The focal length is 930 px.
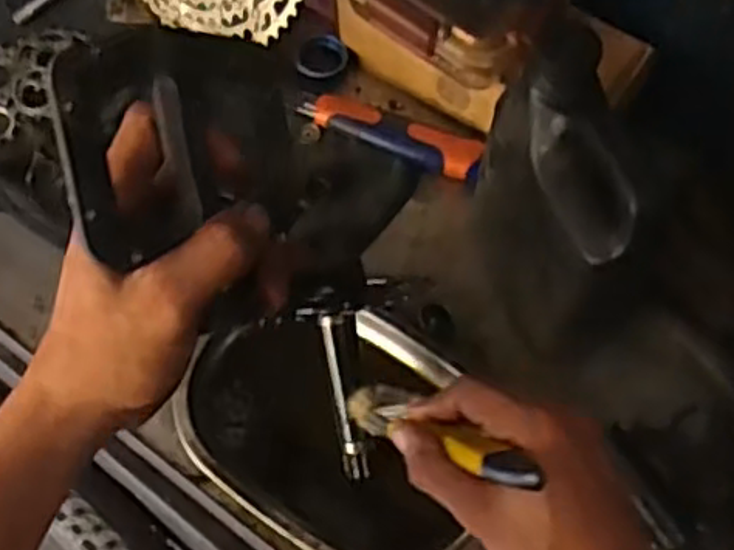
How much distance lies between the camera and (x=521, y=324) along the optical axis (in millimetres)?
619

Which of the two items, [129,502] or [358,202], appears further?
[129,502]

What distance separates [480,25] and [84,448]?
37.7 cm

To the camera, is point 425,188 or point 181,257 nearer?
point 181,257

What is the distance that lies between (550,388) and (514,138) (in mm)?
172

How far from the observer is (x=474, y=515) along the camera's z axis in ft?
1.48

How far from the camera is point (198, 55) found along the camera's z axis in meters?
0.39

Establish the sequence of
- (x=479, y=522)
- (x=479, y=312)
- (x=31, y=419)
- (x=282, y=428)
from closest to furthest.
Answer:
(x=31, y=419) < (x=479, y=522) < (x=479, y=312) < (x=282, y=428)

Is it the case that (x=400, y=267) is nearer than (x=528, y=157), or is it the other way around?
(x=528, y=157)

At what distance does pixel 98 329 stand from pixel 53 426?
4.3cm

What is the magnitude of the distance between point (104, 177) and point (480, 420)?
0.21 meters

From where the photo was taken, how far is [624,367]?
639 mm

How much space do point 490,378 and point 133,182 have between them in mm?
340

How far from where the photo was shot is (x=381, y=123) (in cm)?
69.4

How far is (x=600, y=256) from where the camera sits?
0.50m

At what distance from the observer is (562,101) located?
19.87 inches

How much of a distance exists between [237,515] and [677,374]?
304mm

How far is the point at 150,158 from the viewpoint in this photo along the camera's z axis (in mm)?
386

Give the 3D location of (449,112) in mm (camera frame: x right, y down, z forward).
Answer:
(62, -121, 708)

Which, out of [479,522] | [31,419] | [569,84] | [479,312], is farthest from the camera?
[479,312]

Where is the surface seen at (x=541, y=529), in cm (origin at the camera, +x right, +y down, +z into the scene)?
(8.1, 11.9, 43.3)

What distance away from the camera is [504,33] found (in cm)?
59.3

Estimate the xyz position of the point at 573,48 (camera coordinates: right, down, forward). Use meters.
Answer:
(0.109, -0.119, 0.503)
